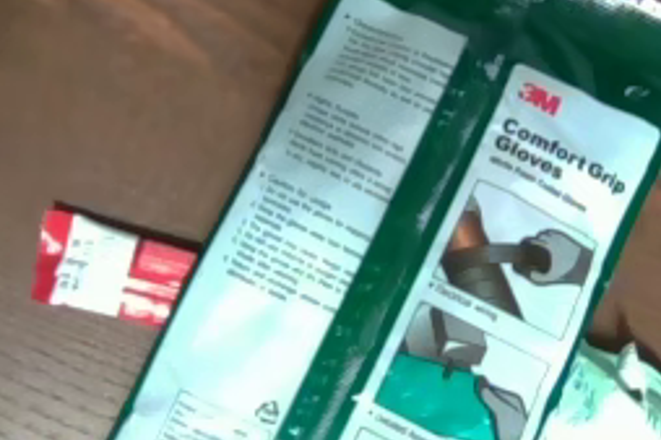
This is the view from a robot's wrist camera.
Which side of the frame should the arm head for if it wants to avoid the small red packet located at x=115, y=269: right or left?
Right

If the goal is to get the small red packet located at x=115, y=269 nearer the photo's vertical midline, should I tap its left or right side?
Left

